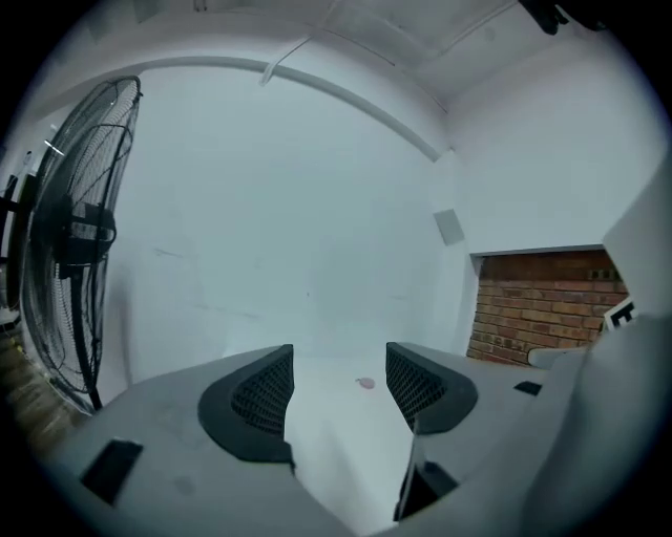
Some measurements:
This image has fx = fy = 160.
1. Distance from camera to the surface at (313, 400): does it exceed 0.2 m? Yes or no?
yes
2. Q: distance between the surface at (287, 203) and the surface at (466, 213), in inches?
It's about 40.6 in.
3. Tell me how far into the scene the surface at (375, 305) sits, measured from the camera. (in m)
I'd say 0.700 m.
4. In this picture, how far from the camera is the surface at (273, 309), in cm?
Somewhere near 52.6 cm.
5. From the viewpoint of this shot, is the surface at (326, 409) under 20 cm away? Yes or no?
no
